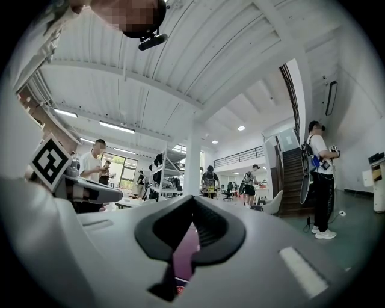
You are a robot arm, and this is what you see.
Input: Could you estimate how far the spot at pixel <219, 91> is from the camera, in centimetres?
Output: Close to 146.9 centimetres.
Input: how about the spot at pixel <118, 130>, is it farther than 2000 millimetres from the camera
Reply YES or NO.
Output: YES
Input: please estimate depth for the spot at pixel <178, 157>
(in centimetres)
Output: Maybe 226.3 centimetres.
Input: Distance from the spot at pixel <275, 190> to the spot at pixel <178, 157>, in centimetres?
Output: Estimated: 262.2 centimetres.
